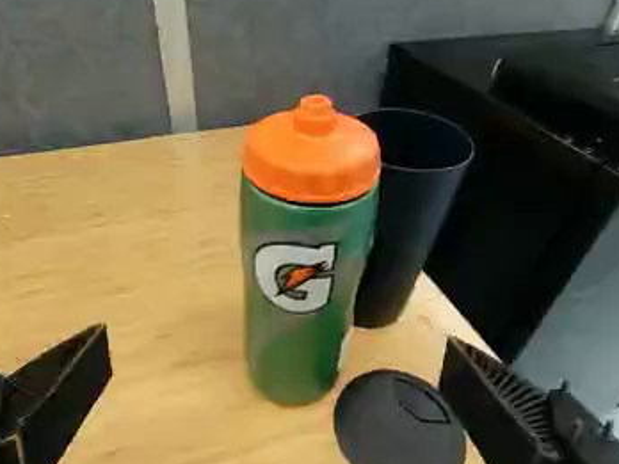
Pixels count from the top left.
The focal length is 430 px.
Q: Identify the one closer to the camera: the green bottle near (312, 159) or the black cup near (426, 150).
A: green bottle
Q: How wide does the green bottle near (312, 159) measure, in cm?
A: 6.8
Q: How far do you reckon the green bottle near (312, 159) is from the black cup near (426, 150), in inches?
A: 6.6
